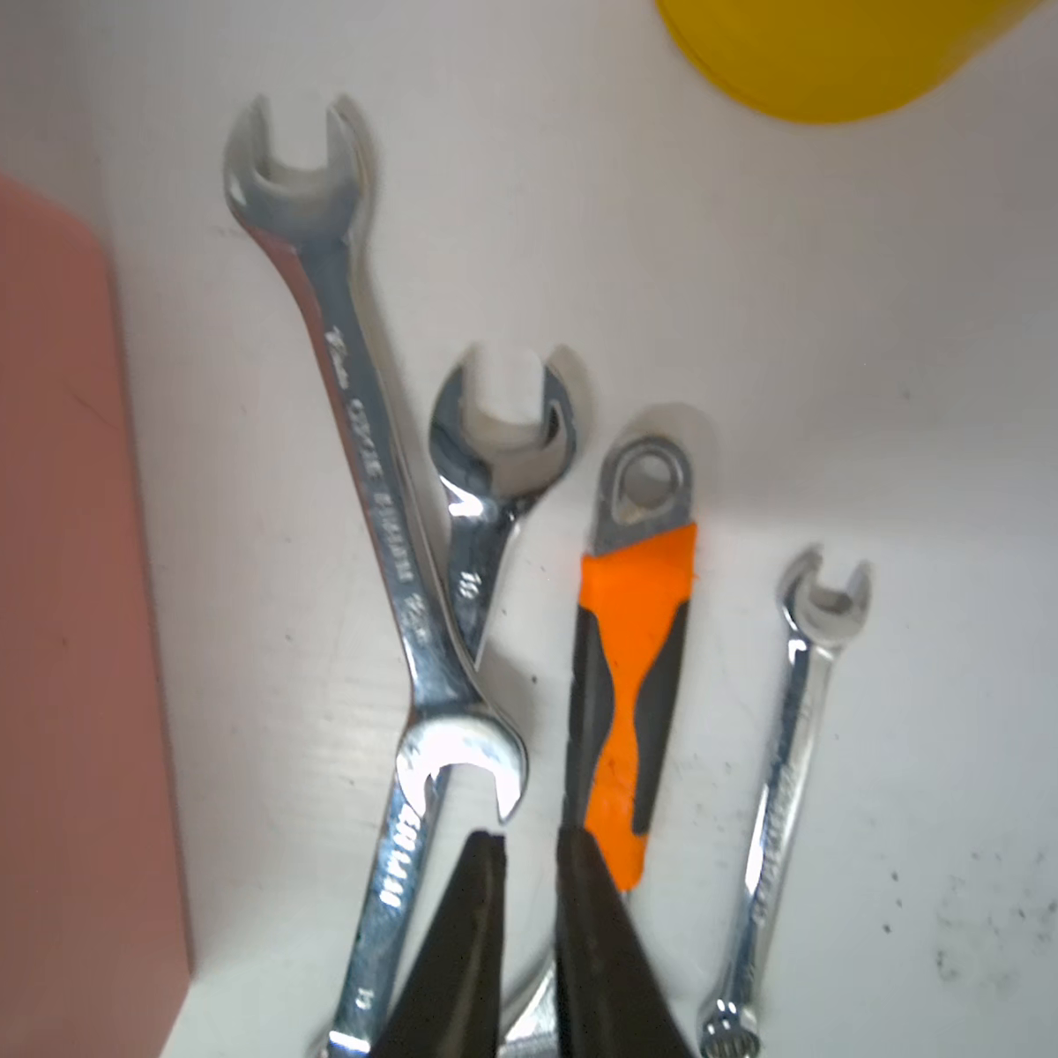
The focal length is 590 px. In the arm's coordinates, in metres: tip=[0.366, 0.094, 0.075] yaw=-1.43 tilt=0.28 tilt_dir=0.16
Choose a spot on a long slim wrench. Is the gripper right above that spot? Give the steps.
Long slim wrench: at (299, 211)
Spot straight below the gripper: (517, 668)
Offset right in the picture ≈ -0.055 m
Offset up in the picture ≈ 0.112 m
Picture right, in the arm's axes = (cos(yaw), sin(yaw)) = (cos(-1.43), sin(-1.43)) = (0.140, -0.990)
Picture up, in the arm's axes = (-sin(yaw), cos(yaw)) = (0.990, 0.140)
Move = offset right · picture right + offset up · picture up = -0.055 · (0.140, -0.990) + 0.112 · (0.990, 0.140) = (0.103, 0.070) m
Goal = tip + move = (0.366, 0.094) + (0.103, 0.070) = (0.469, 0.164) m
Length of the move = √(0.103² + 0.070²) = 0.125 m
Lined up (within 0.02 m)? 0.125 ≥ 0.02, so no
